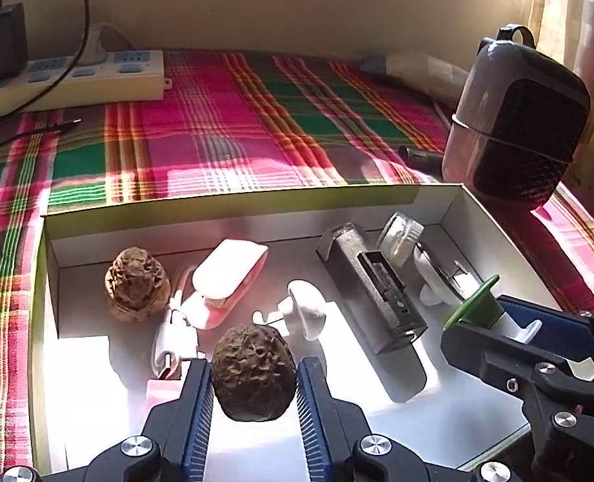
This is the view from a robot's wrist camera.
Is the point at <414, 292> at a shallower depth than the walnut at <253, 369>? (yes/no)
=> no
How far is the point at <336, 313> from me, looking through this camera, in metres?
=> ~0.19 metres
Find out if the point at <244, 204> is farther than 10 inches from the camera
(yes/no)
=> no
